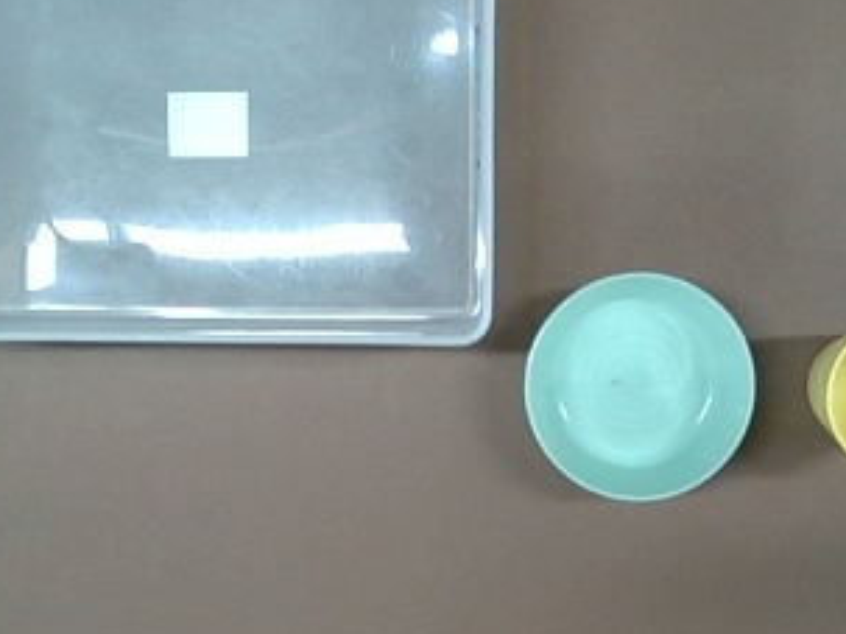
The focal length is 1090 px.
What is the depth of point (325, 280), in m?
0.611
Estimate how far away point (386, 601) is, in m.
0.630
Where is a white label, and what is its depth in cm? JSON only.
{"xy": [205, 118], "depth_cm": 60.1}
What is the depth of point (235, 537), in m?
0.628
